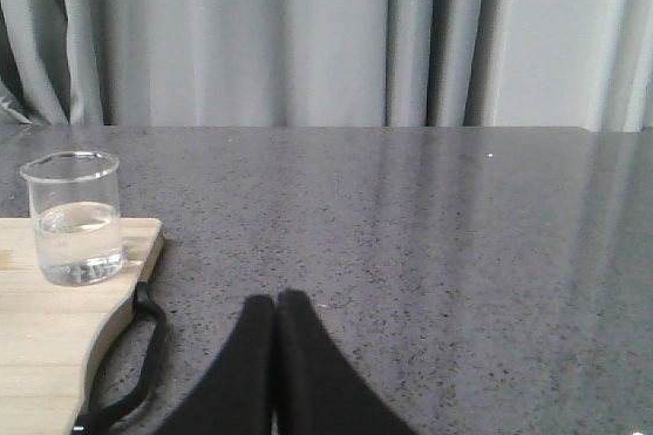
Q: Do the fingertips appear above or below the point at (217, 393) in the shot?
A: above
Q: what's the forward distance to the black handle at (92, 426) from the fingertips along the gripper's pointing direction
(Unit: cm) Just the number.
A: 7.3
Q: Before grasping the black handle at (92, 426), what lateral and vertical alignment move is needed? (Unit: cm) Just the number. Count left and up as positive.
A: [7.1, -9.2]
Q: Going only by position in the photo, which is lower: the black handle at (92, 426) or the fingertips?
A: the black handle at (92, 426)
